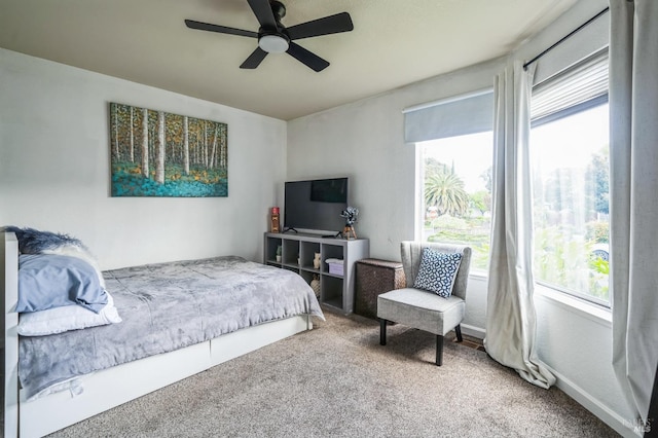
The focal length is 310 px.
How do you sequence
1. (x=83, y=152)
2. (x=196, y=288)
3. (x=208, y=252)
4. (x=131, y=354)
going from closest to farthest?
(x=131, y=354)
(x=196, y=288)
(x=83, y=152)
(x=208, y=252)

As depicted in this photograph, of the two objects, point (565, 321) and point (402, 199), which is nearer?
point (565, 321)

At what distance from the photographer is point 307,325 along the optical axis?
2.97 metres

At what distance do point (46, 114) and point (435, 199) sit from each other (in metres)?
3.73

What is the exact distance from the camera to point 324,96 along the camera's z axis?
3.61 m

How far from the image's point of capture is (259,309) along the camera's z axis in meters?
2.55

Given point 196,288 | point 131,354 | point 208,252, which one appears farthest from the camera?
point 208,252

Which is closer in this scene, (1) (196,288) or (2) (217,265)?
(1) (196,288)

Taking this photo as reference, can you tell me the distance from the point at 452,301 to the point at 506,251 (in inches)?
22.3

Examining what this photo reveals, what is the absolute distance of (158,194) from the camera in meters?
3.41

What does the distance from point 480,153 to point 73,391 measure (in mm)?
3433

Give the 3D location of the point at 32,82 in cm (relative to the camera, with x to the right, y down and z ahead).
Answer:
(-257, -118, 270)

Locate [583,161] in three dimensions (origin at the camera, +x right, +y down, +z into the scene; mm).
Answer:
(1685, -378, 2059)

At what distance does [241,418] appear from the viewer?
5.68ft

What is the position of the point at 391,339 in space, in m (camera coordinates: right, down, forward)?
(0.55, 1.07, 2.76)

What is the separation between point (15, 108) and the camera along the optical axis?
2.64 metres

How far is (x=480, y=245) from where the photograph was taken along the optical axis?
293 centimetres

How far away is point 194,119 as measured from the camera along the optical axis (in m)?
3.67

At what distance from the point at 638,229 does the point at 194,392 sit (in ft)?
8.22

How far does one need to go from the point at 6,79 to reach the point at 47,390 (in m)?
2.59

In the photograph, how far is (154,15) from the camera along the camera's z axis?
208cm

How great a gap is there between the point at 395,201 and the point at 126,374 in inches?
108
